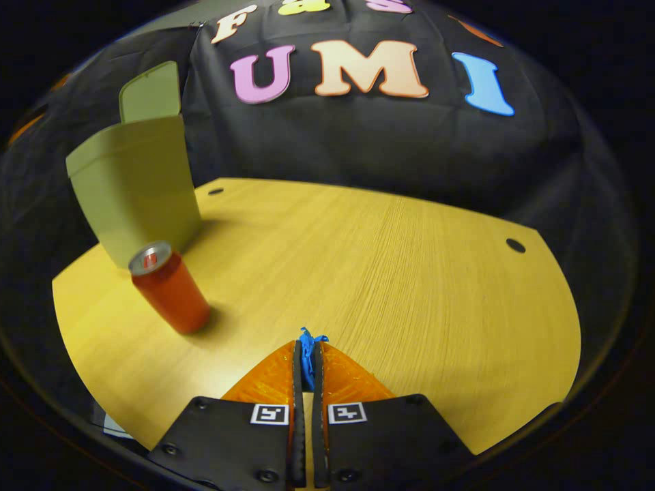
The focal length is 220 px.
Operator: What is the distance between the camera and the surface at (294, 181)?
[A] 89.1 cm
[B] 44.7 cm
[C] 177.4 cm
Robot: [A] 89.1 cm
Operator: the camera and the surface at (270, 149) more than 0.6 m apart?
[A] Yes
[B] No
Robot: [A] Yes
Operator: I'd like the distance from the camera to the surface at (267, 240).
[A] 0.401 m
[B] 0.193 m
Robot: [A] 0.401 m
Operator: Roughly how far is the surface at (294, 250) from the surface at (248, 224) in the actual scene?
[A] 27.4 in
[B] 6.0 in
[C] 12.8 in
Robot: [B] 6.0 in
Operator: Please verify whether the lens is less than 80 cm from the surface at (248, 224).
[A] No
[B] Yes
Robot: [B] Yes
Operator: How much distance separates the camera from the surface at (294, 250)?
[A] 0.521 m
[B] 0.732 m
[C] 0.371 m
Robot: [C] 0.371 m
